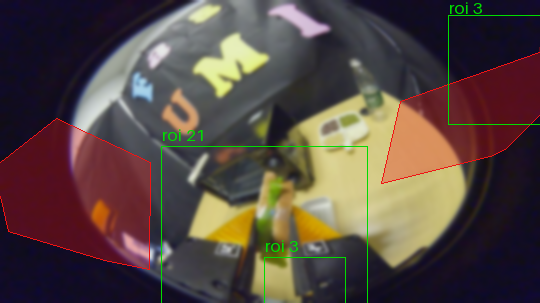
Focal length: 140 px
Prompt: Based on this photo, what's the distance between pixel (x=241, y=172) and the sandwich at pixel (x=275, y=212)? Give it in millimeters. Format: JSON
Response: {"value_mm": 431}

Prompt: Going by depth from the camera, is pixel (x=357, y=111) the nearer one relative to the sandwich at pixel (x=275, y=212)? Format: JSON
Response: {"value": false}

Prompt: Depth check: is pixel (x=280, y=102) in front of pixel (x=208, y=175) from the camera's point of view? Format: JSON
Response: {"value": false}

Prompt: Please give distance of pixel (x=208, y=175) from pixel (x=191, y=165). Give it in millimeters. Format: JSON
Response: {"value_mm": 858}

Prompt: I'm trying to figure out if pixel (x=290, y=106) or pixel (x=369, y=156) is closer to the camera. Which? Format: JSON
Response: {"value": "pixel (x=369, y=156)"}

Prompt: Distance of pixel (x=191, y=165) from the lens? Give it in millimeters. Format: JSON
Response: {"value_mm": 1030}

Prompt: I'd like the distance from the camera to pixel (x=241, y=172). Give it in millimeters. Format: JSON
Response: {"value_mm": 526}

